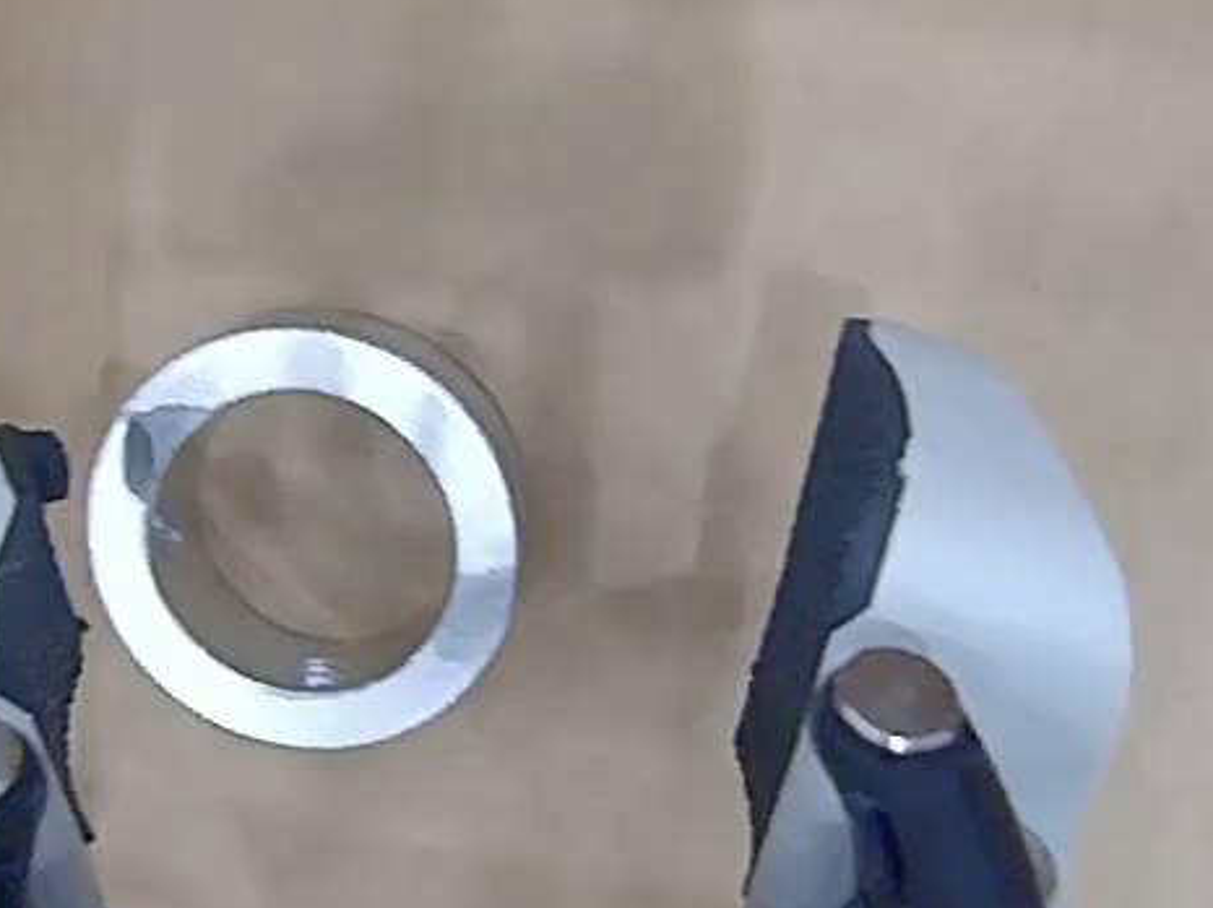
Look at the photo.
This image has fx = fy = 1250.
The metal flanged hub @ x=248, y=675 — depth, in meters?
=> 0.146 m.
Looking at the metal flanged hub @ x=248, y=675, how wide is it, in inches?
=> 1.9 in
